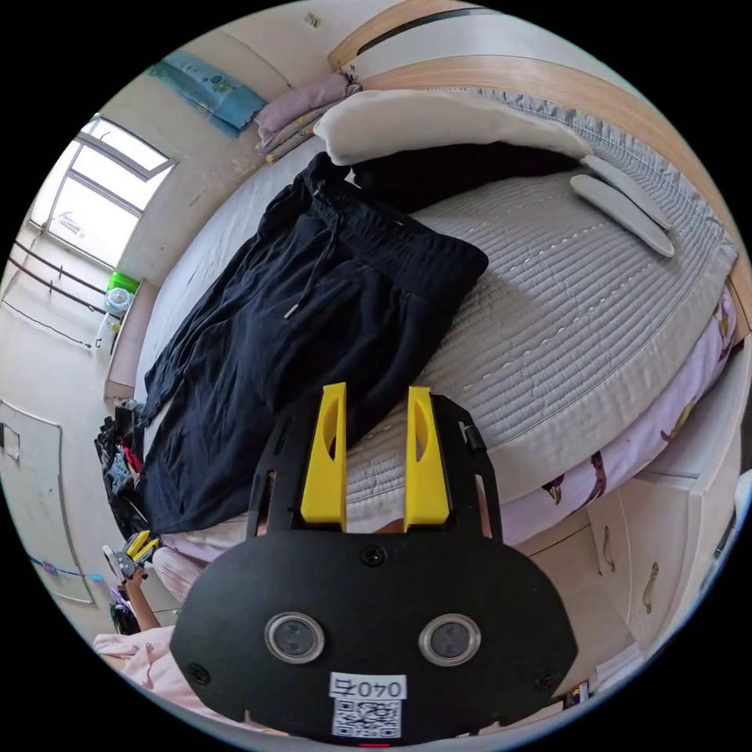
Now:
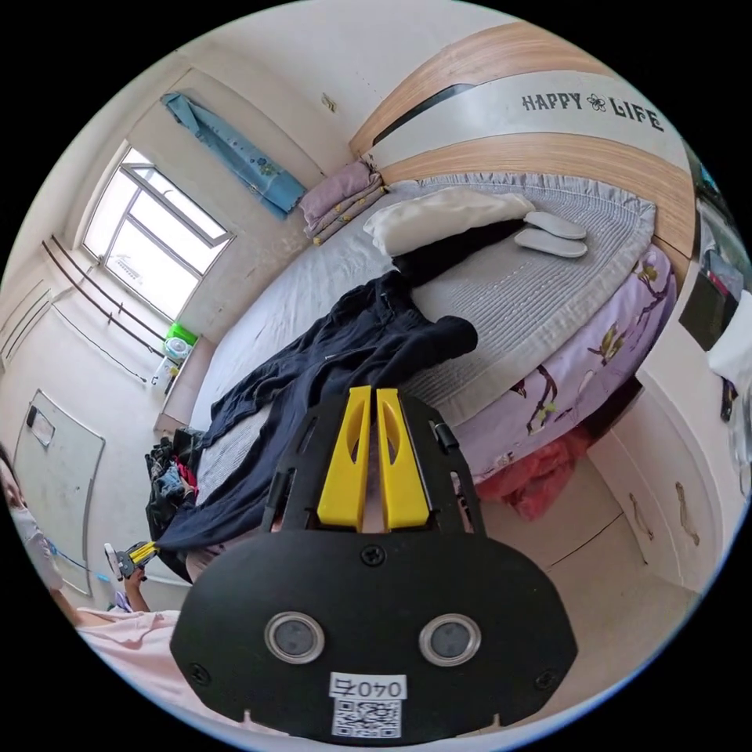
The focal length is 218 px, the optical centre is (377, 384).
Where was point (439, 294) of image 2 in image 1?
hidden
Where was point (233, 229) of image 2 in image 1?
[176, 155]
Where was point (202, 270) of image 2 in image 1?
[142, 206]
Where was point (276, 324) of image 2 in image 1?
[208, 265]
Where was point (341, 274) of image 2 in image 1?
hidden
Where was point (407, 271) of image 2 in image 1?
[374, 192]
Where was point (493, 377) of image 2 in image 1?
[515, 459]
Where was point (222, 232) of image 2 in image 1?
[163, 160]
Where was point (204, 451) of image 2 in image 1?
[145, 430]
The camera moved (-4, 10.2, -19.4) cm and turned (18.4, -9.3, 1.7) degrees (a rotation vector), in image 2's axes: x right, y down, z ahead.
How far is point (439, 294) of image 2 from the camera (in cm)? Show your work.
Same point in image 1: hidden, so can't triangulate
Depth ≈ 43.4 cm
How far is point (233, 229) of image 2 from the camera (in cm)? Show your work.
Same point in image 1: (176, 155)
Lens distortion: too large to triangulate
Depth ≈ 157.8 cm
